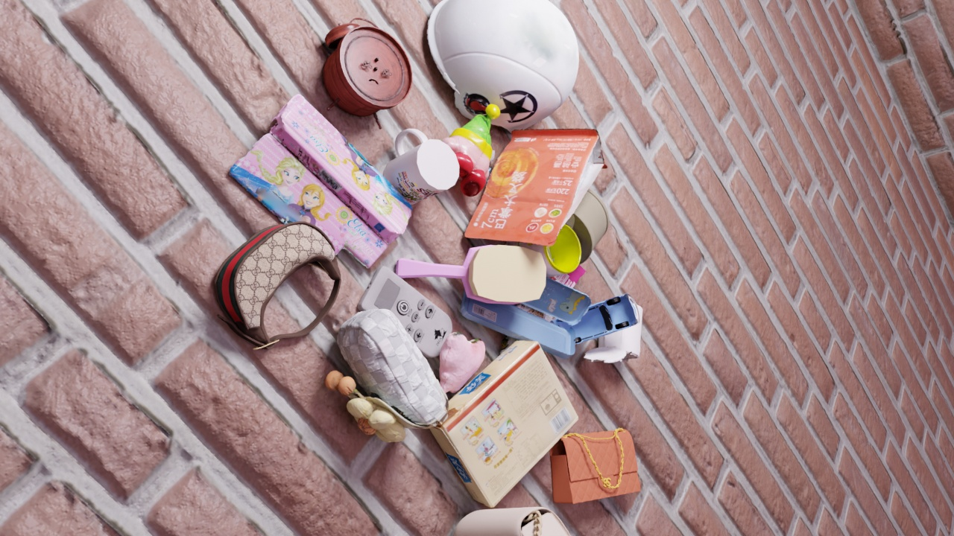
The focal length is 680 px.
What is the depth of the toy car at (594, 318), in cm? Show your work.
Edge pixels: (567, 331), (638, 306)
True size parallel to the image plane ≈ 12.8 cm
Size in the image = √((638 − 567)² + (331 − 306)²) = 75 px
Distance from the camera = focal length × true size / size in the image = 680 × 12.8 / 75 = 116.1 cm
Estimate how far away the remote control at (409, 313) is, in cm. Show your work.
Edge pixels: (371, 277), (452, 332)
True size parallel to the image plane ≈ 14.1 cm
Size in the image = √((452 − 371)² + (332 − 277)²) = 98 px
Distance from the camera = focal length × true size / size in the image = 680 × 14.1 / 98 = 97.8 cm
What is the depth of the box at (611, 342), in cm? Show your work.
Edge pixels: (638, 305), (590, 361)
True size parallel to the image plane ≈ 13.1 cm
Size in the image = √((638 − 590)² + (361 − 305)²) = 74 px
Distance from the camera = focal length × true size / size in the image = 680 × 13.1 / 74 = 120.4 cm
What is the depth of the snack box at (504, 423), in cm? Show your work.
Edge pixels: (454, 470), (554, 371)
True size parallel to the image plane ≈ 21.2 cm
Size in the image = √((554 − 454)² + (470 − 371)²) = 141 px
Distance from the camera = focal length × true size / size in the image = 680 × 21.2 / 141 = 102.2 cm
